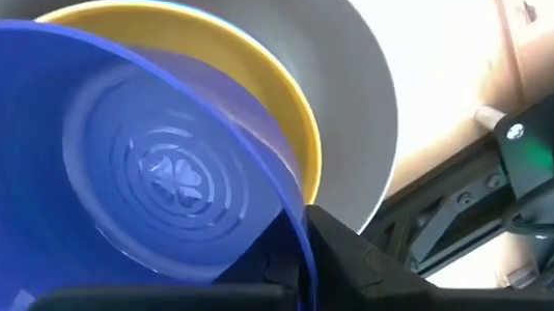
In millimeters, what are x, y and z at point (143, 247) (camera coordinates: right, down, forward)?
(-56, 38, 140)

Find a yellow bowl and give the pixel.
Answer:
(258, 86)

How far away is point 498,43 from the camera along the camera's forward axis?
19.2 centimetres

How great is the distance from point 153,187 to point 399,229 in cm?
16.2

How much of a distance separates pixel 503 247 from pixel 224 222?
0.742ft

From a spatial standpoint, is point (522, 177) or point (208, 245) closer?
point (208, 245)

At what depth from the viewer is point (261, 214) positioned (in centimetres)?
12.6

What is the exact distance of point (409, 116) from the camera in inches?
8.13

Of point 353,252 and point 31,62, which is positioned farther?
point 31,62

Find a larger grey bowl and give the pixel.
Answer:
[361, 107]

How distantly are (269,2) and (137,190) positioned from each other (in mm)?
104

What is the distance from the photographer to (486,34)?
0.19 metres

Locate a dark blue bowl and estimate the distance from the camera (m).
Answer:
(144, 168), 0.127 m

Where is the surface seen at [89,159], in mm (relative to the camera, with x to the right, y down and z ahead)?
(-72, 1, 129)

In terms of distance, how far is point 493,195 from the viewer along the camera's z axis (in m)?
0.22

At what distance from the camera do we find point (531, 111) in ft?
0.63

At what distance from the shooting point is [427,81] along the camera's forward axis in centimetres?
19.6

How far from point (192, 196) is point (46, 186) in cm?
5.5

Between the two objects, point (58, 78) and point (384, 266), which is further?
point (58, 78)

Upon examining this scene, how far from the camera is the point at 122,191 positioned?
132 millimetres
